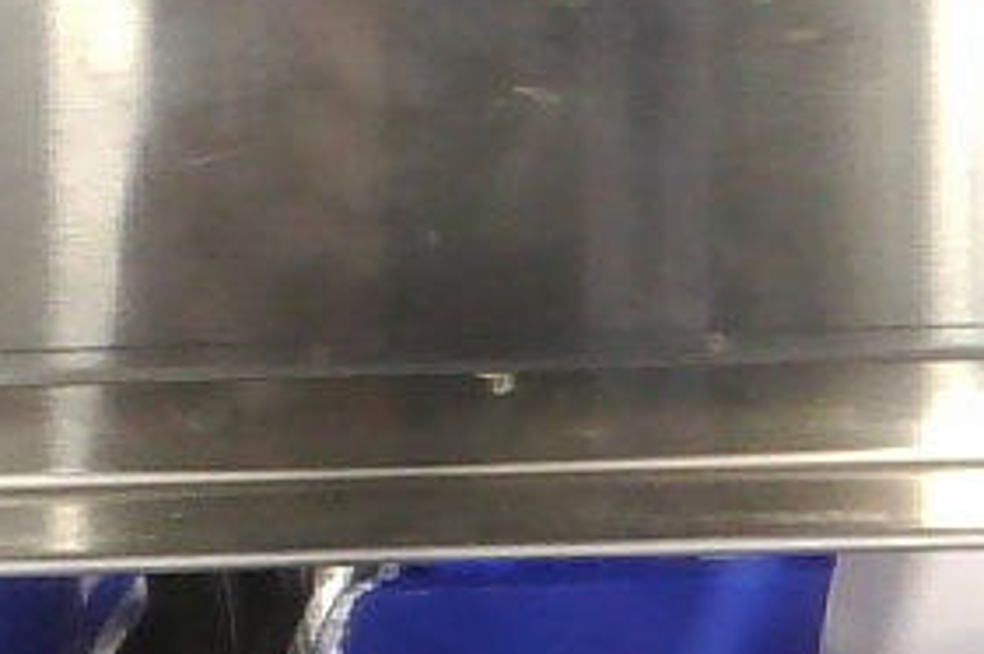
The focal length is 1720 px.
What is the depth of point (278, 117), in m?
0.243
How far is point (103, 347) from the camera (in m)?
0.251
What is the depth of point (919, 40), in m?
0.241
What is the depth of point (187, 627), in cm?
122.3
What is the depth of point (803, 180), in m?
0.248
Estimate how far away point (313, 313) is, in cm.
25.0
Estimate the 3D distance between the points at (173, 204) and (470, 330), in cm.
4.6
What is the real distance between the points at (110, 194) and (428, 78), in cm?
4.9
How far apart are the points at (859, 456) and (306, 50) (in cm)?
11.4
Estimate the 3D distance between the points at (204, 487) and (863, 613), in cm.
59.9
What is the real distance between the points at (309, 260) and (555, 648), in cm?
65.1
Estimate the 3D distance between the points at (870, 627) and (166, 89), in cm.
65.7
